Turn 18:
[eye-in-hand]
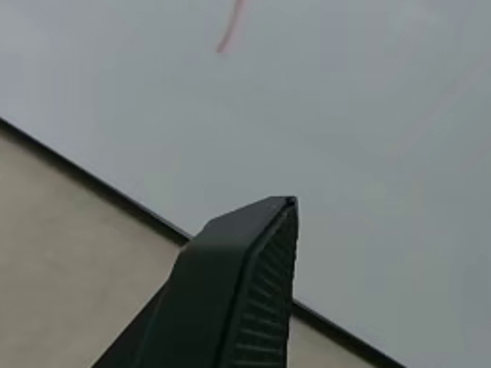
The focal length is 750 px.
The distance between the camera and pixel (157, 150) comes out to 9.1 inches.
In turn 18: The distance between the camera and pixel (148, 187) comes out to 9.3 inches.
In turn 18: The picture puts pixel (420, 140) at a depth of 6.9 inches.
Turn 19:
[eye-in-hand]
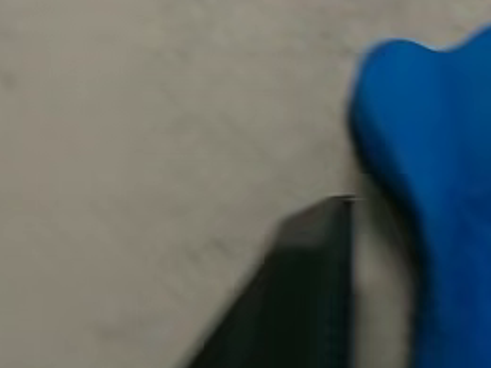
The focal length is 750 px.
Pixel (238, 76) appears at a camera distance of 4.8 inches.
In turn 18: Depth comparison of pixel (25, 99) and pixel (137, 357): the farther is pixel (25, 99).
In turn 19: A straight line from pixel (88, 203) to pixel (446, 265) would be 1.9 inches long.
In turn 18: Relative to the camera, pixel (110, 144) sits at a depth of 9.5 inches.
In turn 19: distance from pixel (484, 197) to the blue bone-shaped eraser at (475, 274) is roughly 0.5 inches
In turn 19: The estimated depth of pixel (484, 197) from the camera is 3.9 inches.
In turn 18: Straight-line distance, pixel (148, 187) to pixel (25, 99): 2.3 inches.
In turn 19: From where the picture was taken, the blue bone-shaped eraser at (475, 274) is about 3.7 inches away.
